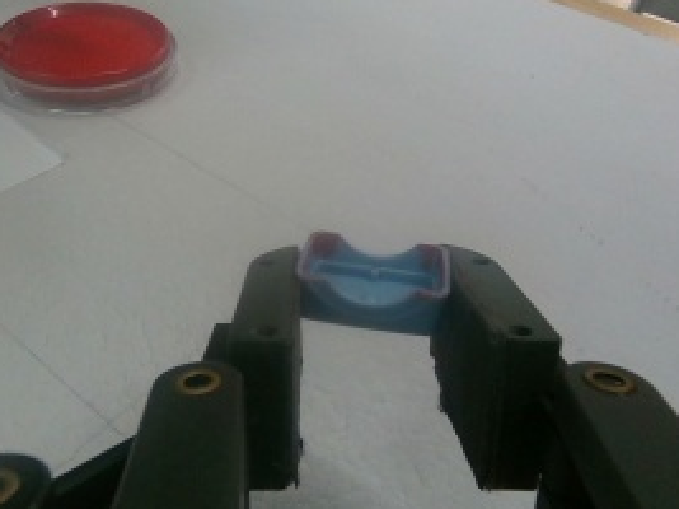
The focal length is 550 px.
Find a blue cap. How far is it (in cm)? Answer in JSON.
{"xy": [375, 283], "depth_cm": 8.3}
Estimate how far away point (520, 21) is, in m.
0.35
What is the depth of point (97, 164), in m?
0.21
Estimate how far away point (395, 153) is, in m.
0.23
